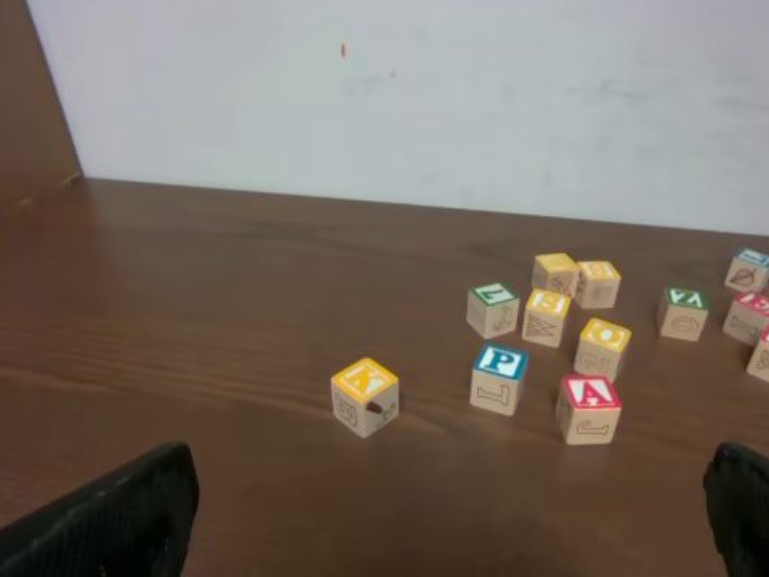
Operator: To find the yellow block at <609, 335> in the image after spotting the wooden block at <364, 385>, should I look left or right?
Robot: Right
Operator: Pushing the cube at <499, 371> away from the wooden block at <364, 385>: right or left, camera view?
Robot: Right
